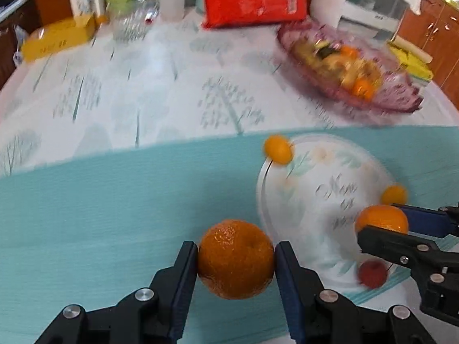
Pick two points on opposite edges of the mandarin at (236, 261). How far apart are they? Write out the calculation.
Actual span ~ 3.8 cm
Edges: (236, 219), (236, 299)
Apparent span = 299 - 219 = 80 px
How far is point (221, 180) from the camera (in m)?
0.265
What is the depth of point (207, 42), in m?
0.429
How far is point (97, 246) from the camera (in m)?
0.212
